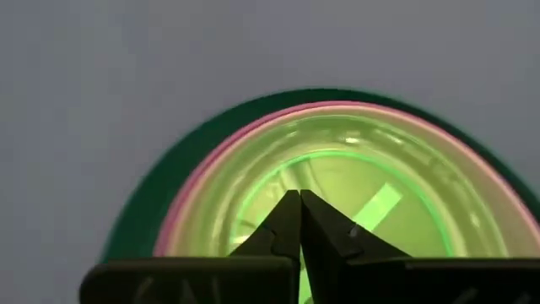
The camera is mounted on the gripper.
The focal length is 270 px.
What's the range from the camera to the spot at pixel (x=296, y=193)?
4.0 inches

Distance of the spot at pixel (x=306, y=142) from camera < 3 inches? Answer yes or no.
no

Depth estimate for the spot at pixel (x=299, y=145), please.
6.7 inches

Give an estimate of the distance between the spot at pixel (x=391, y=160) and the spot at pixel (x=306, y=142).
2.1 inches

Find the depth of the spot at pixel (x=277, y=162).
6.6 inches

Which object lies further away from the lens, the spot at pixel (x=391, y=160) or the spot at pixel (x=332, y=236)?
the spot at pixel (x=391, y=160)

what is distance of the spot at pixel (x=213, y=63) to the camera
9.5 inches

